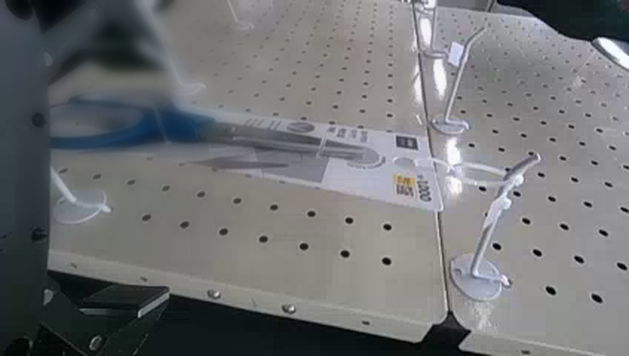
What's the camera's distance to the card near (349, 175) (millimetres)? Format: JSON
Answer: {"result_mm": 148}
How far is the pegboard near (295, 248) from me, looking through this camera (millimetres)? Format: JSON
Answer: {"result_mm": 223}
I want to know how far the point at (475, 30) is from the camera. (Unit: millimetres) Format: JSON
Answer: {"result_mm": 528}
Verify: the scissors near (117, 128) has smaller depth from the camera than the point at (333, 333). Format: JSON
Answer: {"result": true}
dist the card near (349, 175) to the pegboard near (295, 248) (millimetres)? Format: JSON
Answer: {"result_mm": 95}
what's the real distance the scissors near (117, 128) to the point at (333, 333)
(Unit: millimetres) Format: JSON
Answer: {"result_mm": 182}
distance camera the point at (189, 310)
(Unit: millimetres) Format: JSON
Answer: {"result_mm": 225}
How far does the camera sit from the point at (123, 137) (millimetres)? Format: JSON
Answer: {"result_mm": 156}
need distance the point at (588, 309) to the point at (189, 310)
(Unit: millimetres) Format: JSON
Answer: {"result_mm": 265}
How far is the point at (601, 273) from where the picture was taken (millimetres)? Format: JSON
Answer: {"result_mm": 224}
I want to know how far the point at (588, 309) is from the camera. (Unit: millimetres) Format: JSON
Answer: {"result_mm": 205}
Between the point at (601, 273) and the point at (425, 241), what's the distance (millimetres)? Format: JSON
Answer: {"result_mm": 123}
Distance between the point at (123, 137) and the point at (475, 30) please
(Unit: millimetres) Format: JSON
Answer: {"result_mm": 559}
